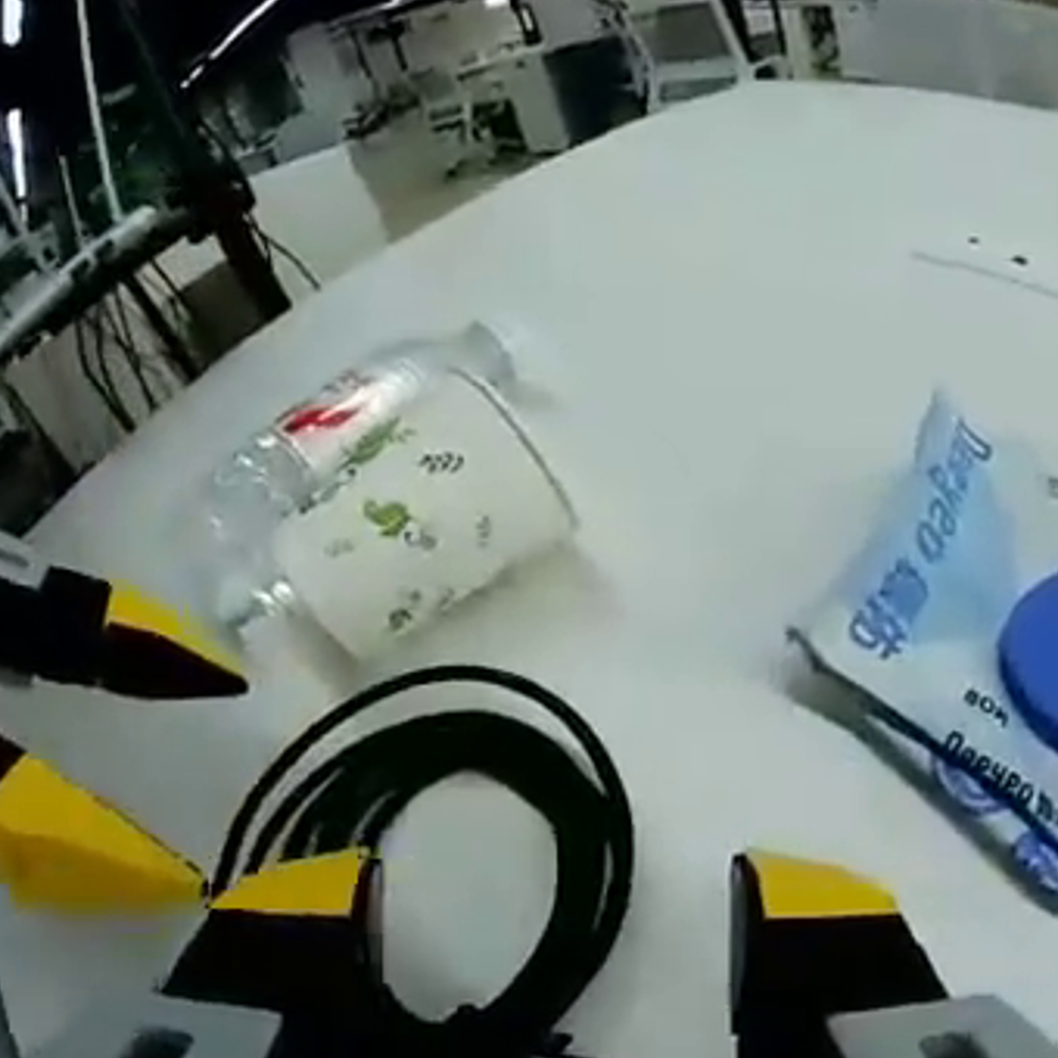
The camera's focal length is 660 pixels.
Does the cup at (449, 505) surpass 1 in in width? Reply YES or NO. YES
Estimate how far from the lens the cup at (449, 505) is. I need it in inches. about 7.2 in
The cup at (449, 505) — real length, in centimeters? about 8.1 cm
